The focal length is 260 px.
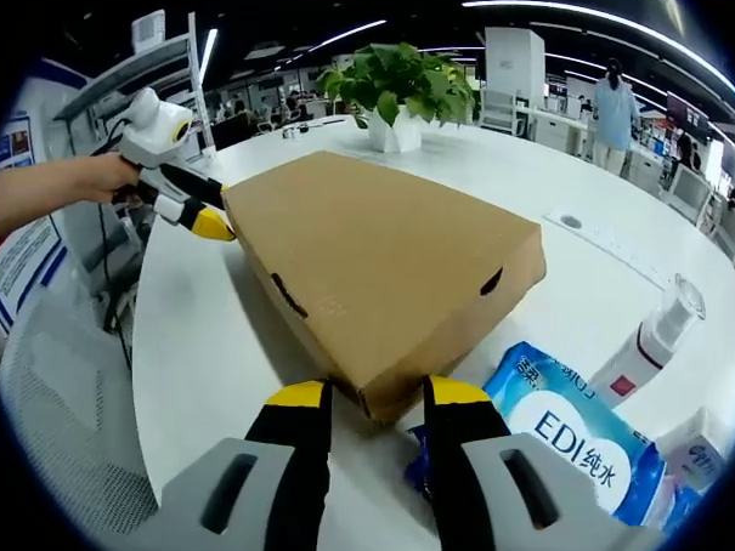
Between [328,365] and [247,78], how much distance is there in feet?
23.225

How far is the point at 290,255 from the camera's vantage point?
146mm

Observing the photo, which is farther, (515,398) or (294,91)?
(294,91)

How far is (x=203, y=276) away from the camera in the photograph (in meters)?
0.295

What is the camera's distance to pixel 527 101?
325.0 cm

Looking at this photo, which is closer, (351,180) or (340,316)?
(340,316)

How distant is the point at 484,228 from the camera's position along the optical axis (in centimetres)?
14.0

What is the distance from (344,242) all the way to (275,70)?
23.093ft

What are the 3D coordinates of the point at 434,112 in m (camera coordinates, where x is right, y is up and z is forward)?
(0.151, 0.377, 0.490)

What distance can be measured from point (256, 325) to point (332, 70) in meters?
0.607

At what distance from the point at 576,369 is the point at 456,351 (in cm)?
13.9

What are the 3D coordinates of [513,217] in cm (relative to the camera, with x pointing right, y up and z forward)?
(9.5, 3.7, 14.5)

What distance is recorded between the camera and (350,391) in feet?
0.320

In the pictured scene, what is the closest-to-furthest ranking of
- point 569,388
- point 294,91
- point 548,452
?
1. point 548,452
2. point 569,388
3. point 294,91

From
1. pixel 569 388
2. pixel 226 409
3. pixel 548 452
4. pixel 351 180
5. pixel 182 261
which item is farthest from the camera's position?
pixel 182 261

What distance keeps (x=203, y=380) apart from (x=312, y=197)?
19.1 cm

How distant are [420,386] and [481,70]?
6126 millimetres

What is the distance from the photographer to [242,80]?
14.222ft

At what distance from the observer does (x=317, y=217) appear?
0.572ft

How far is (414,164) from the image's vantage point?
0.511 metres

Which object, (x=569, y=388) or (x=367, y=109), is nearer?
(x=569, y=388)

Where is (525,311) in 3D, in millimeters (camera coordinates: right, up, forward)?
(144, -34, 201)

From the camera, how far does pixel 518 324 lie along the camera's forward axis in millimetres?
193
